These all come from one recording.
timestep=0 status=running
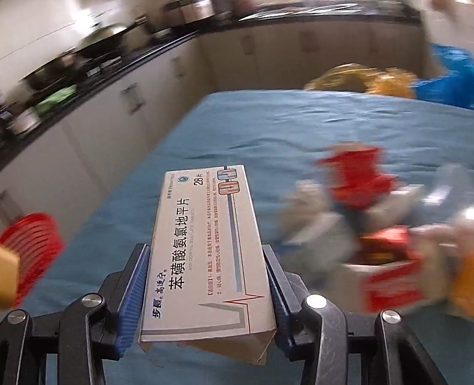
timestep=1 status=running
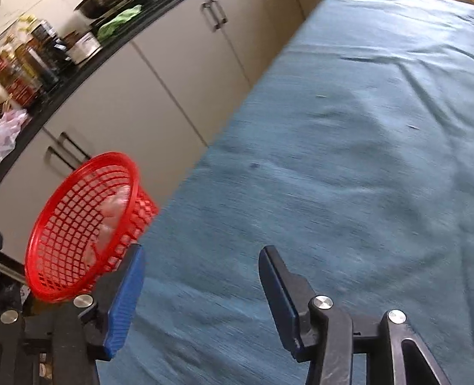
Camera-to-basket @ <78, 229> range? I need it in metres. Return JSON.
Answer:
{"value_m": 0.357}
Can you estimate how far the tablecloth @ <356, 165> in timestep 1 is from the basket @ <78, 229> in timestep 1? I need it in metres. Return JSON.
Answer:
{"value_m": 0.389}
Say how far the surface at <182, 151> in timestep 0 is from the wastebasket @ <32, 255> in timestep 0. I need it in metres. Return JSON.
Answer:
{"value_m": 0.401}
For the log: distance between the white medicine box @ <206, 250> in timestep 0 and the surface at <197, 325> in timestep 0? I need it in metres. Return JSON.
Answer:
{"value_m": 0.034}
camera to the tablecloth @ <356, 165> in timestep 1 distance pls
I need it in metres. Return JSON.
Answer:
{"value_m": 0.178}
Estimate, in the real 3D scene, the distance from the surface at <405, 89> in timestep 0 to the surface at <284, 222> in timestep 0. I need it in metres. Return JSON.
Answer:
{"value_m": 0.751}
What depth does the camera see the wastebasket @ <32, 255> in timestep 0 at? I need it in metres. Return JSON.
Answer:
{"value_m": 0.431}
